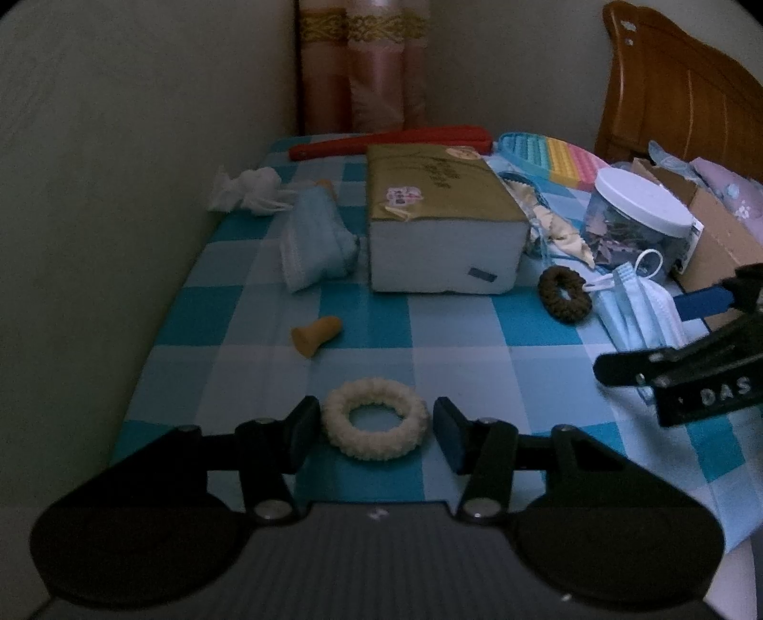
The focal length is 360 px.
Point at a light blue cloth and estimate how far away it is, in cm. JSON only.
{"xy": [319, 250], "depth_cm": 21.4}
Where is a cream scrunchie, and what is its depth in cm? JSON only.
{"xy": [396, 442], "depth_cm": 14.1}
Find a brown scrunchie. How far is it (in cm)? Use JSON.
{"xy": [568, 311], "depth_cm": 20.2}
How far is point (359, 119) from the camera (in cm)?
52.9
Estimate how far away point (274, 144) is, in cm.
44.7
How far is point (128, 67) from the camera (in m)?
0.128
